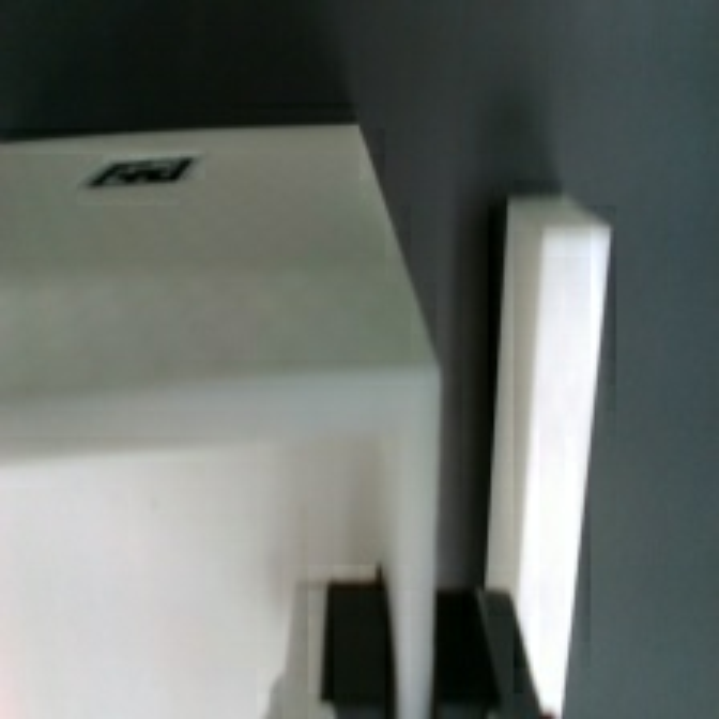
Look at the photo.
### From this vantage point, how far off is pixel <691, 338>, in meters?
It's 0.194 meters away.

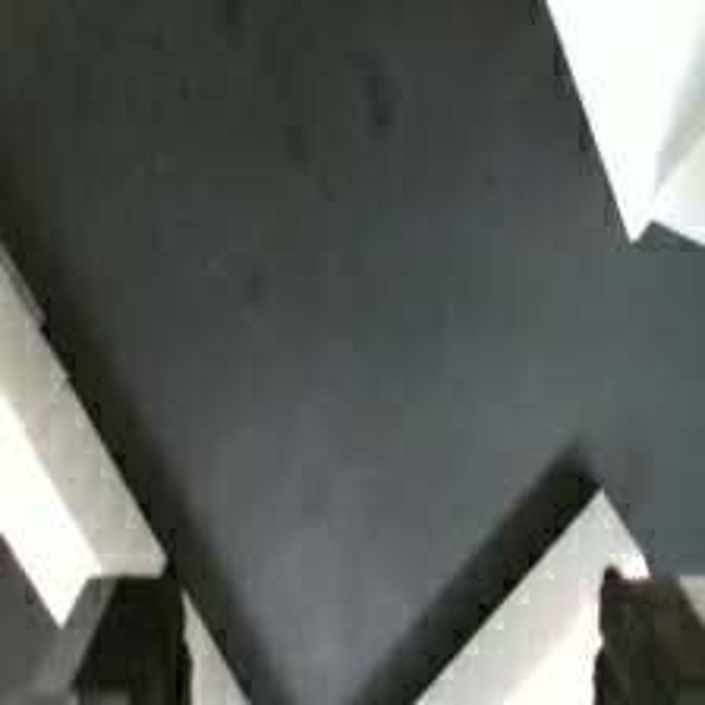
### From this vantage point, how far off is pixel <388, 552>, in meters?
It's 0.209 meters away.

